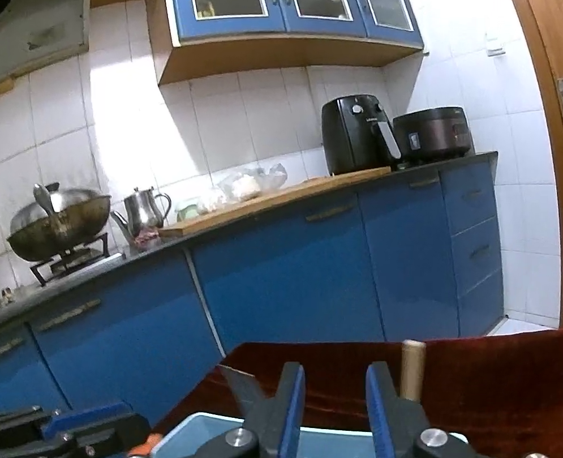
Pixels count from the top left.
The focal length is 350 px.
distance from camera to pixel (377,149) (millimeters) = 1156
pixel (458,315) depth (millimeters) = 1158
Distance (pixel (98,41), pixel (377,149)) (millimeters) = 1116
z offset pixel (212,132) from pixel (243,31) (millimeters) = 284
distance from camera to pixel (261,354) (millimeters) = 503
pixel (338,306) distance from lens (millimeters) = 887
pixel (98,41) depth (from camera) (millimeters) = 1022
